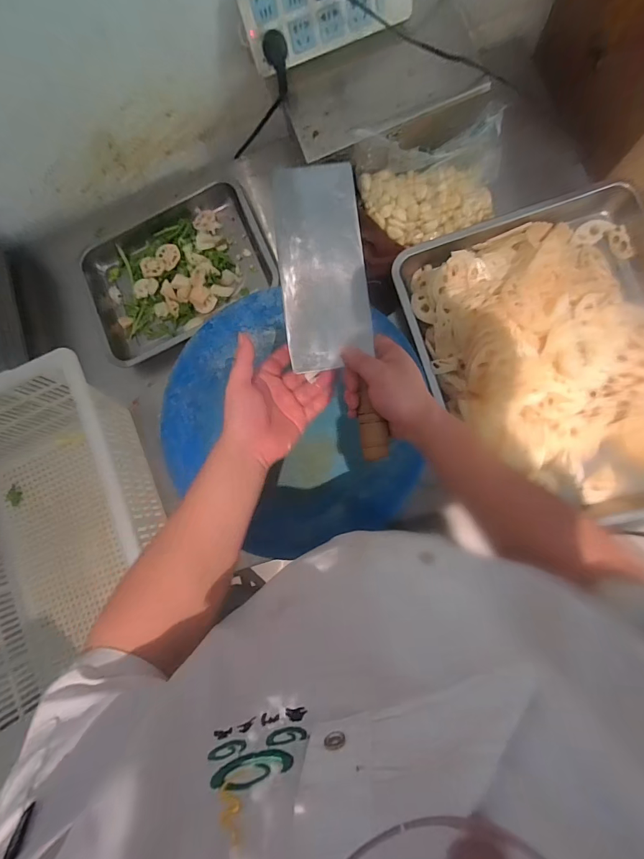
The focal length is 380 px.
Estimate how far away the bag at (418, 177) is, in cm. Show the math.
Opposite edges: (357, 189), (500, 159)
Physical span ≈ 21.8 cm
Apparent span = √((500 - 357)² + (189 - 159)²) = 146 px
Distance = focal length · physical span / apparent span = 380 · 21.8 / 146 = 56.7 cm
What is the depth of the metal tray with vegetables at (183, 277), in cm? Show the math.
Opposite edges: (98, 317), (263, 229)
Physical span ≈ 34.9 cm
Apparent span = √((263 - 98)² + (317 - 229)²) = 187 px
Distance = focal length · physical span / apparent span = 380 · 34.9 / 187 = 70.9 cm
